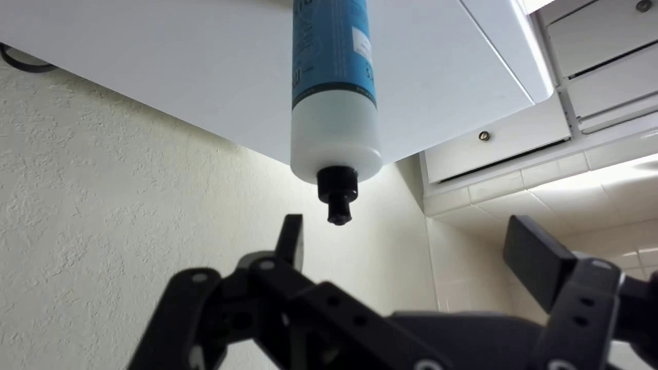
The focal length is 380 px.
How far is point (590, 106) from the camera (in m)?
0.943
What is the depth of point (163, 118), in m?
0.615
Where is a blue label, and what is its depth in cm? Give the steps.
Pixel: (332, 59)
Endpoints: (293, 53), (370, 51)
Size in the image = √((370 − 293)² + (53 − 51)²) = 77 px
True size ≈ 5.7 cm
Distance from the camera = focal length × true size ÷ size in the image = 380 × 5.7 ÷ 77 = 28.1 cm
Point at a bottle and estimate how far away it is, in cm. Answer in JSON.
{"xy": [334, 136], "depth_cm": 23.4}
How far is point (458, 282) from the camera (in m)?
1.209
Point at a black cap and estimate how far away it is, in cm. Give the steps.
Pixel: (336, 178)
Endpoints: (336, 166), (338, 225)
Size in the image = √((338 − 336)² + (225 − 166)²) = 59 px
True size ≈ 3.8 cm
Distance from the camera = focal length × true size ÷ size in the image = 380 × 3.8 ÷ 59 = 24.5 cm
